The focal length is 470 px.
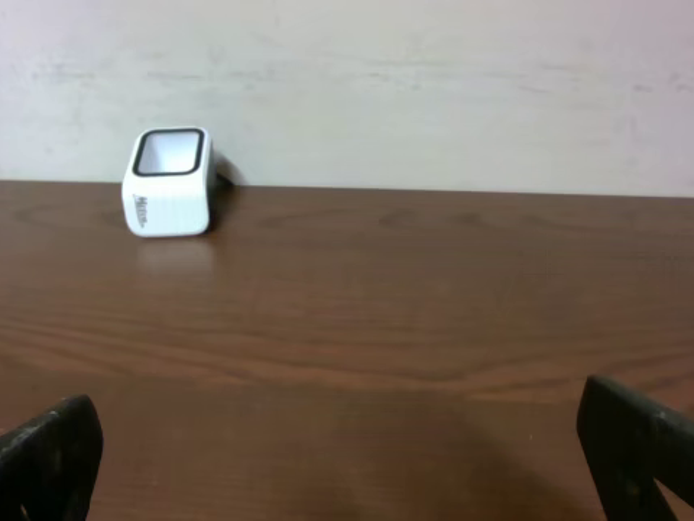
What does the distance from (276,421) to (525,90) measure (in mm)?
439

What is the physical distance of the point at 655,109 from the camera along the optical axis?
52.2 cm

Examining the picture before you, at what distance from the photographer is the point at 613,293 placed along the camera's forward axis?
0.418 metres

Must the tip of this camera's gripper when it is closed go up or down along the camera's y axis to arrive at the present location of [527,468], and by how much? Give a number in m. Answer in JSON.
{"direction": "down", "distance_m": 0.085}

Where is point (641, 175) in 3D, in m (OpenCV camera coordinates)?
(0.346, -0.100, 0.563)

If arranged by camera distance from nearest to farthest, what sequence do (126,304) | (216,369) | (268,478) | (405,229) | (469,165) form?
1. (268,478)
2. (216,369)
3. (126,304)
4. (405,229)
5. (469,165)

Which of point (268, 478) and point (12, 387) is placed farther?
point (12, 387)

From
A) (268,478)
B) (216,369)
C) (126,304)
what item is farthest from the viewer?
(126,304)

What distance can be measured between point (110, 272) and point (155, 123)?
0.229 meters

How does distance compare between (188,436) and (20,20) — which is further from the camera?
(20,20)

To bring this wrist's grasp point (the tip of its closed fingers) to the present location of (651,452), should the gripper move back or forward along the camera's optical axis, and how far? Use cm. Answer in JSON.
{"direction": "back", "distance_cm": 2.0}

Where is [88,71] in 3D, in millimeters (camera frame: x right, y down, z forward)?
(-314, -230, 553)

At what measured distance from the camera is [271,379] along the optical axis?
0.329m

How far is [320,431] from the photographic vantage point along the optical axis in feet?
0.962

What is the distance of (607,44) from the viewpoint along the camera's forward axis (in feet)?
1.614

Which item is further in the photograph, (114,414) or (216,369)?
(216,369)

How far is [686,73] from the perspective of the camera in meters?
0.500

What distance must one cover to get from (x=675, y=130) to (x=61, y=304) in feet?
2.158

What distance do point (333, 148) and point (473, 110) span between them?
16.9 cm

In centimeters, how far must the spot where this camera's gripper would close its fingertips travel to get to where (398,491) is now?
19.3

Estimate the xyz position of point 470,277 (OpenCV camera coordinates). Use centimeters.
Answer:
(11.4, 1.5, 43.8)

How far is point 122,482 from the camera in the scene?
0.262 meters

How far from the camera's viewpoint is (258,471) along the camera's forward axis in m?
0.269

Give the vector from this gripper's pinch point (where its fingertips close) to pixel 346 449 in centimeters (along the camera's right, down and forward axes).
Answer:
(0.3, 7.9, 18.8)

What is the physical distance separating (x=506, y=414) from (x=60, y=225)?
1.677ft

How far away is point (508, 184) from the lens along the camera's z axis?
1.910ft

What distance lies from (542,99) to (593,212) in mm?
142
